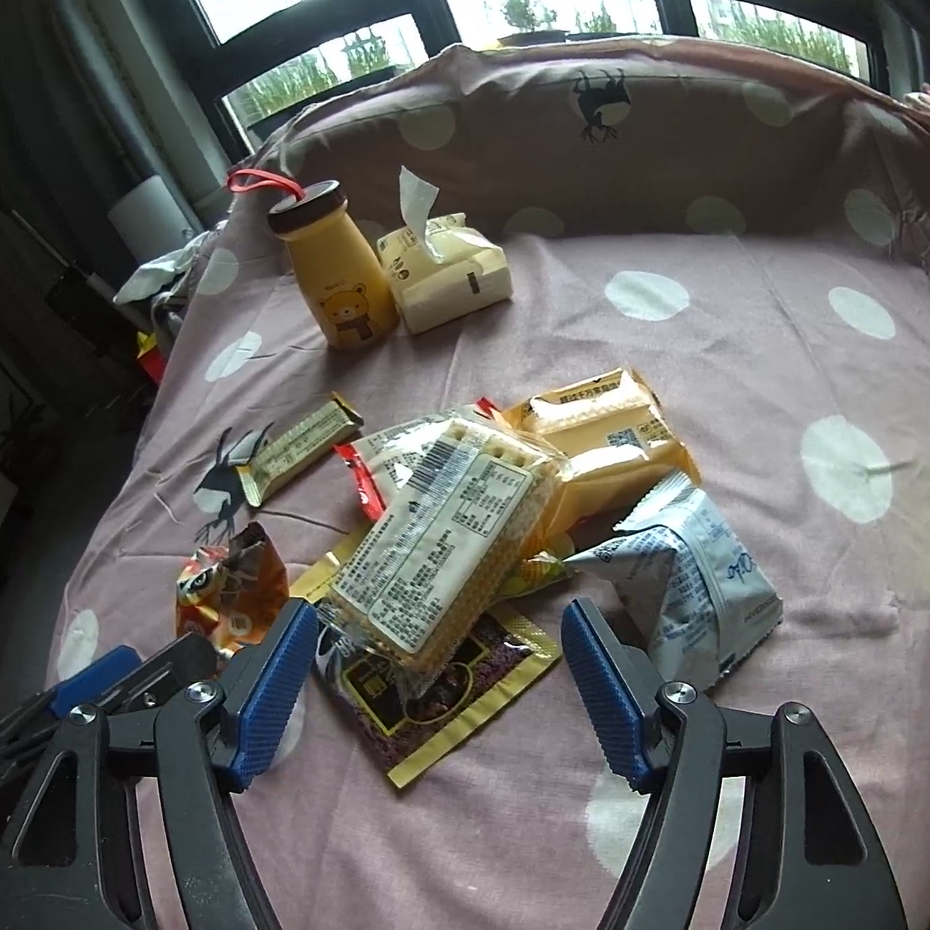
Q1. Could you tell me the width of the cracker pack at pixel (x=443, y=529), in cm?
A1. about 5.7 centimetres

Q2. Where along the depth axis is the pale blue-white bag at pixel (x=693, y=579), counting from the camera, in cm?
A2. about 13.0 centimetres

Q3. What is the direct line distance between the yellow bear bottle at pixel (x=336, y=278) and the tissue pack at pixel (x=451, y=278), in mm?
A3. about 87 millimetres

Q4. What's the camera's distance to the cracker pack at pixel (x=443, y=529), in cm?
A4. about 17.5 centimetres

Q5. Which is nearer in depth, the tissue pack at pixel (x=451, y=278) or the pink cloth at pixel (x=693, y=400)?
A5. the pink cloth

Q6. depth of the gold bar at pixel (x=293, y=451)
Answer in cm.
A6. about 28.2 centimetres

